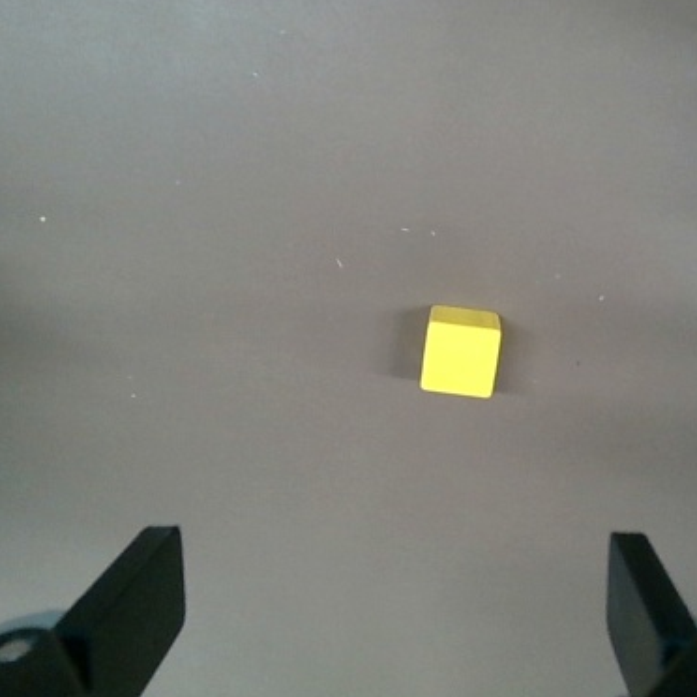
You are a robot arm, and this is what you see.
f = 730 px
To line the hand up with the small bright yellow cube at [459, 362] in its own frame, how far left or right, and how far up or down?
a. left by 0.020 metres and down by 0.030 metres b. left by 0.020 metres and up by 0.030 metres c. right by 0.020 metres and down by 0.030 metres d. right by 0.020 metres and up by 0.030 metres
c
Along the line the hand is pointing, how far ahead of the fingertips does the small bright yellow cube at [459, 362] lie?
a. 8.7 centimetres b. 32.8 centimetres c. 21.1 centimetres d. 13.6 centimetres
b
